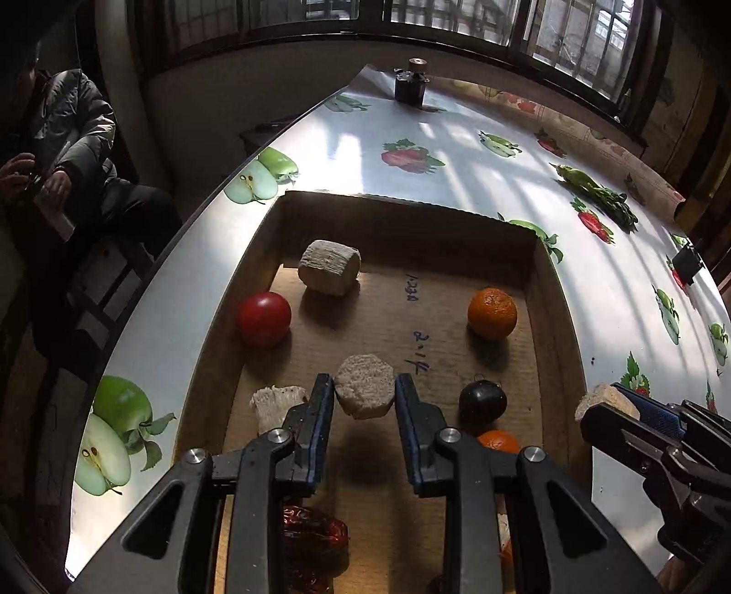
Find the distance between the spot at pixel x=243, y=370 and the camera. Report lengths in cm. -> 15.3
Which one is deeper in the image, the spot at pixel x=344, y=197 or the spot at pixel x=154, y=459? -> spot at pixel x=344, y=197
Camera distance of the spot at pixel x=434, y=155 in cm? -> 30.4
